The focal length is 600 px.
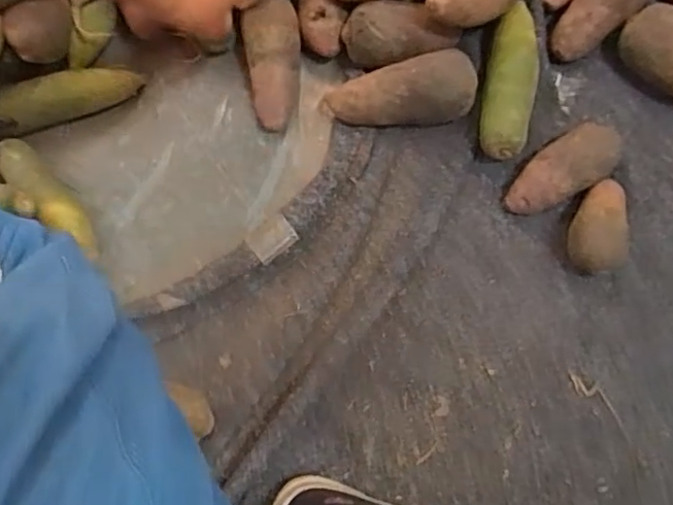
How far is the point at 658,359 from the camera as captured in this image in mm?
631

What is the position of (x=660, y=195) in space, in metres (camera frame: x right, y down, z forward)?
(0.375, -0.066, 0.699)

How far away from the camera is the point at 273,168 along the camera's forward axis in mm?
711

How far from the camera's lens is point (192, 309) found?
0.662 metres

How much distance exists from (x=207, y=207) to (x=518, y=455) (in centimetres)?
43.1

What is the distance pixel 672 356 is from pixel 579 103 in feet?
1.004

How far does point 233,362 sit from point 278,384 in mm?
54

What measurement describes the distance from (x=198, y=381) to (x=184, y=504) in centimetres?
37.2

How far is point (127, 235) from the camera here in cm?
68.9

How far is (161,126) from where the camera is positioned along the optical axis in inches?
28.85

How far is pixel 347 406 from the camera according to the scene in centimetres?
62.9

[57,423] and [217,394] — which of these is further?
[217,394]

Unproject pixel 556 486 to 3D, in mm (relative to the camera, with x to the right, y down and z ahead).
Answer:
(220, 235, 604)

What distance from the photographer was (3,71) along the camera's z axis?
683 mm

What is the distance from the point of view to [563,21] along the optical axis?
28.34 inches

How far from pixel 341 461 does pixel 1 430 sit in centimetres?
41.4

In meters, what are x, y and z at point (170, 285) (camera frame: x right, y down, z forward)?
(-0.184, 0.037, 0.669)

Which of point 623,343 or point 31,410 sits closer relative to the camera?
point 31,410

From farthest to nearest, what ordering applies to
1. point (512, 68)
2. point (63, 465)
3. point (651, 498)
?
point (512, 68) → point (651, 498) → point (63, 465)

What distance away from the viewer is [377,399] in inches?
24.84

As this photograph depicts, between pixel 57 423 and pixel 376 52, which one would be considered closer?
pixel 57 423

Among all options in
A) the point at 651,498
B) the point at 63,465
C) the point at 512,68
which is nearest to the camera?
the point at 63,465

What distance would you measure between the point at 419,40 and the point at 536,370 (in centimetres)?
38.7
